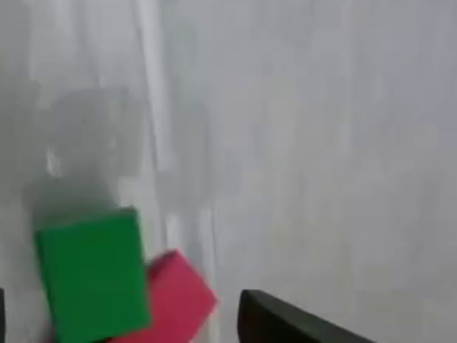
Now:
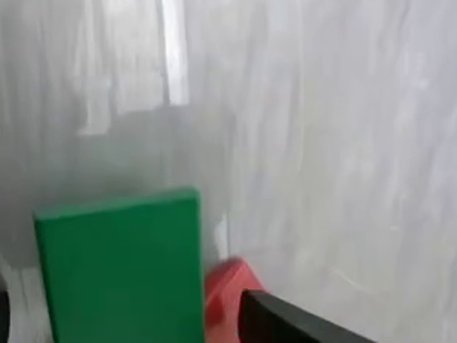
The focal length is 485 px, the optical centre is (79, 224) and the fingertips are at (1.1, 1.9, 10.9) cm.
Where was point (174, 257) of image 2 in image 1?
[122, 250]
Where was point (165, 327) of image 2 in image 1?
[121, 294]
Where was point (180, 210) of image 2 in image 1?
[122, 221]
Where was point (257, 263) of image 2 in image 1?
[186, 253]
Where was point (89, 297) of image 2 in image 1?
[70, 277]
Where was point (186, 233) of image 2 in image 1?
[128, 235]
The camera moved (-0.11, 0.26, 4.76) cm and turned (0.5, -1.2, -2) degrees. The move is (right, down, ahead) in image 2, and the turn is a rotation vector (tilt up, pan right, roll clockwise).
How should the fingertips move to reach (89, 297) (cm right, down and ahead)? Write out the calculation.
Same point in image 1: (70, 277)
Lens distortion: small
With the camera's turn undone = (70, 277) rotated by (-0.5, 1.2, 2) degrees = (78, 281)
Shift in y = 281 - 297 = -16 px
Pixels from centre = 281 - 224 = 57 px
Depth = (focal length * move down - pixels from centre * move ahead) / shift = (485 * 0.26 - 57 * 4.76) / (-16) = (126.1 - 271.32) / (-16) = -145.22 / (-16) = 9.1 cm
Right of the camera = (x - centre x) * depth / focal length = (89 - 79) * 9.1 / 485 = 0.2 cm
Down from the camera = (y - centre y) * depth / focal length = (297 - 224) * 9.1 / 485 = 1.4 cm
From the fingertips = (right, down, depth) - fingertips = (0.2, 1.4, 9.1) - (1.1, 1.9, 10.9) = (-0.9, -0.5, -1.8) cm
If I closed now, would that point be between the fingertips? maybe
